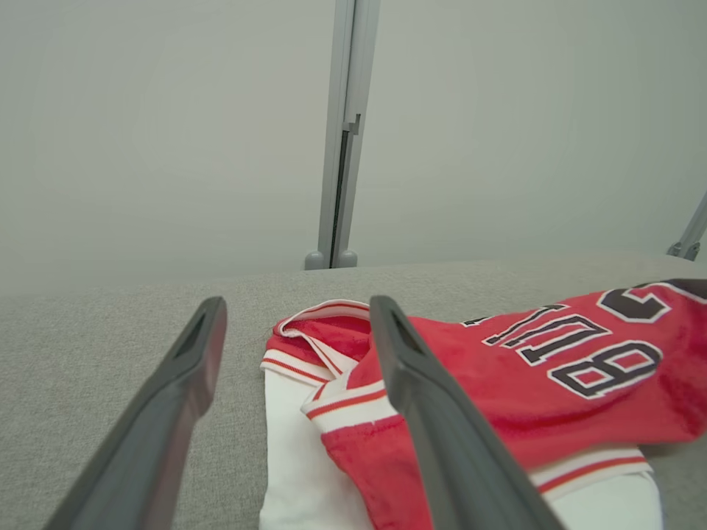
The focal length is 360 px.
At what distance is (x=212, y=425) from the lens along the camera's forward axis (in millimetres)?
197

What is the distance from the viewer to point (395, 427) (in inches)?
6.59

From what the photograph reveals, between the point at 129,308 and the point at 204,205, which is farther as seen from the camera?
the point at 204,205

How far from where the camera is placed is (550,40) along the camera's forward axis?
711 millimetres

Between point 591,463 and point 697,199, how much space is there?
3.936ft

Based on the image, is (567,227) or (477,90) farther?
(567,227)

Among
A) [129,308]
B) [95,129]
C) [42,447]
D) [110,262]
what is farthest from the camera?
[110,262]

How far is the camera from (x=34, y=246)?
548 millimetres

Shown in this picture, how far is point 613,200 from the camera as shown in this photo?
37.24 inches

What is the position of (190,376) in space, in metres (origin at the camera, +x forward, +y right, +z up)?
(0.071, -0.034, -0.024)

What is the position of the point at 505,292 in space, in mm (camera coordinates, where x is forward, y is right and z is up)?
(406, 161, -30)

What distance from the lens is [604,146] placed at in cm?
86.2

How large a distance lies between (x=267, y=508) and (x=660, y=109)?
3.623 ft

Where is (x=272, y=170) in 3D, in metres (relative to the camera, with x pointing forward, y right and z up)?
(0.644, -0.145, 0.170)

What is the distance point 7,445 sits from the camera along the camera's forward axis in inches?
6.51

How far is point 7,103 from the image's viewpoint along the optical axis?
1.509 ft

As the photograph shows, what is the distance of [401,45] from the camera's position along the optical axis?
627 millimetres

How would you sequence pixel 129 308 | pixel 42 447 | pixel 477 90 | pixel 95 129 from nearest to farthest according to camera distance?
pixel 42 447 < pixel 129 308 < pixel 95 129 < pixel 477 90

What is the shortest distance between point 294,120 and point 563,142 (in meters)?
0.575

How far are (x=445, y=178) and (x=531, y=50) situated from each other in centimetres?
26.6

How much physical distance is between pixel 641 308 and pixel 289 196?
1.791ft

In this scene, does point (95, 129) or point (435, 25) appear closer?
point (95, 129)

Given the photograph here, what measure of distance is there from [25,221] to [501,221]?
936mm
